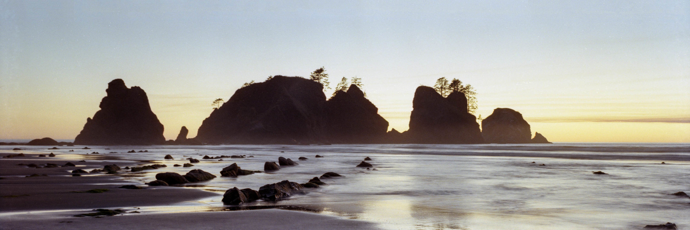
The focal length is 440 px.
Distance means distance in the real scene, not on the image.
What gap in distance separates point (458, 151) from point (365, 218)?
4978 centimetres

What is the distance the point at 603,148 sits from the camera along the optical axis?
73.8 meters

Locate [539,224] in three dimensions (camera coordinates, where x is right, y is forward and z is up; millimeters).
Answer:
(3111, 7086, -1742)

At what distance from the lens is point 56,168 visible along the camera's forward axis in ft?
58.9

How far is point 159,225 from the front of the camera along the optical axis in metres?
6.08

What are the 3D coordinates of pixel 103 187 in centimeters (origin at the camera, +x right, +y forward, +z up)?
(-617, 1133, -184)

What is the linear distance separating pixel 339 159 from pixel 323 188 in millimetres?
20610

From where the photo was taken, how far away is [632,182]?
593 inches

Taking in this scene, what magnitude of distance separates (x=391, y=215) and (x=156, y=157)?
29257 millimetres

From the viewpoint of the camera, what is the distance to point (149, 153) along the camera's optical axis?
41.9 metres

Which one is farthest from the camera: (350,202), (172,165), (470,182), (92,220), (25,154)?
(25,154)

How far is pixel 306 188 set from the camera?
11711mm

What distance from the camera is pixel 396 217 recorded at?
7.47 m

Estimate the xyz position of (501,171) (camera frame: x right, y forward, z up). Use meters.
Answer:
(7.36, 20.88, -2.64)

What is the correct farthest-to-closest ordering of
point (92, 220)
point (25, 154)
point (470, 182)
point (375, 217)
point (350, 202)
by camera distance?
point (25, 154) > point (470, 182) > point (350, 202) > point (375, 217) > point (92, 220)

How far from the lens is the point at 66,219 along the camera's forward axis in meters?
6.42

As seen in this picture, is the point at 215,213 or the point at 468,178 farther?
the point at 468,178

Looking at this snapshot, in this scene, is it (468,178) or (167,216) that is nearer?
(167,216)

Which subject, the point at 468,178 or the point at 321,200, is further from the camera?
the point at 468,178

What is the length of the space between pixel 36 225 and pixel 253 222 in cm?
281

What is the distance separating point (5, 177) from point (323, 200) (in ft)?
35.0

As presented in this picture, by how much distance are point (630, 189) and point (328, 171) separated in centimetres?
1131

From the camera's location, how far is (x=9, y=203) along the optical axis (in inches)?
314
